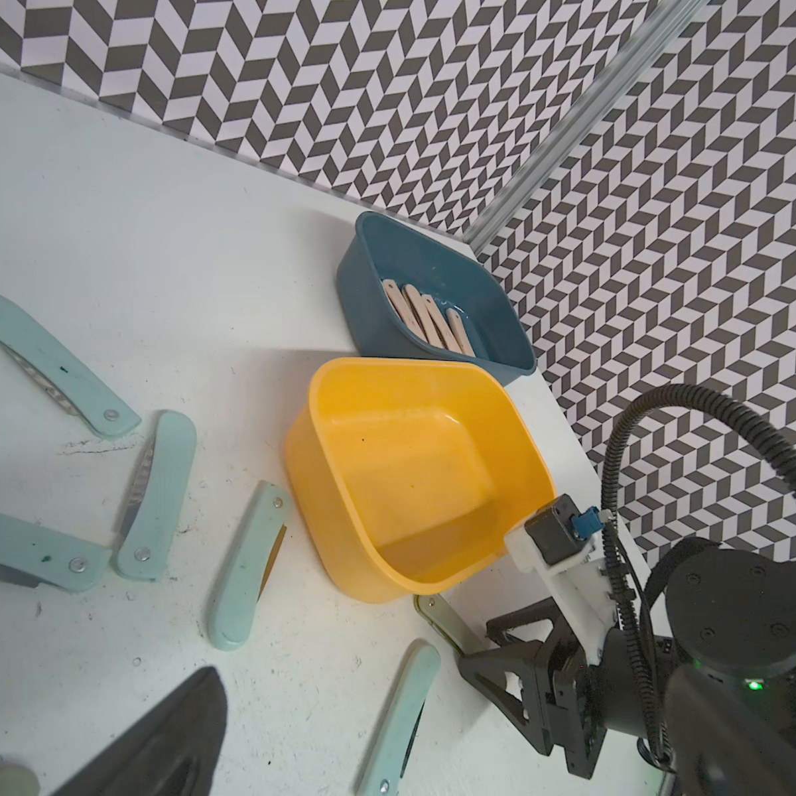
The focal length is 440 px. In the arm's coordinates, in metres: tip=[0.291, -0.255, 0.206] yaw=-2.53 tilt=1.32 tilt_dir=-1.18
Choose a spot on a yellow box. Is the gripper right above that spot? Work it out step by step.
Yellow box: pixel (416, 471)
Spot straight below the gripper: (161, 786)
Offset right in the picture: about 0.136 m
Offset up in the picture: about 0.229 m
Picture right, in the arm's axes = (cos(yaw), sin(yaw)) = (cos(-2.53), sin(-2.53)) = (-0.819, -0.574)
Picture up, in the arm's axes = (-sin(yaw), cos(yaw)) = (0.574, -0.819)
Move = offset right * picture right + offset up * picture up = 0.136 * (-0.819, -0.574) + 0.229 * (0.574, -0.819) = (0.020, -0.266) m
New position = tip + move = (0.291, -0.255) + (0.020, -0.266) = (0.311, -0.521) m
Distance to move = sqrt(0.020^2 + (-0.266)^2) = 0.267 m
Lined up (within 0.02 m)? 0.267 >= 0.02, so no
